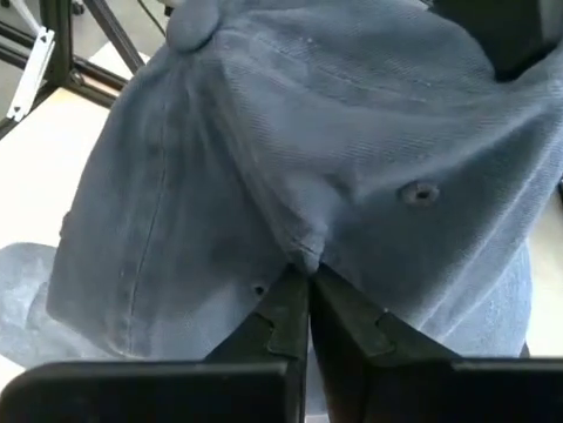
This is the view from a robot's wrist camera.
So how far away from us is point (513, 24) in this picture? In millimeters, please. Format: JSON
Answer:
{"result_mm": 83}
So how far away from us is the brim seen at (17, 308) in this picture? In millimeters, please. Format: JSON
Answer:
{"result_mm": 428}
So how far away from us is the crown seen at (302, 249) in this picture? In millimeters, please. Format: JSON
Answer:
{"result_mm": 98}
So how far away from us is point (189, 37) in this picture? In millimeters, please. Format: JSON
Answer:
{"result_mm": 92}
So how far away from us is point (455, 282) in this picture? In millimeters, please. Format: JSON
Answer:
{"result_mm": 103}
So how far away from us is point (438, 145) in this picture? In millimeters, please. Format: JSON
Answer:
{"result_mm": 87}
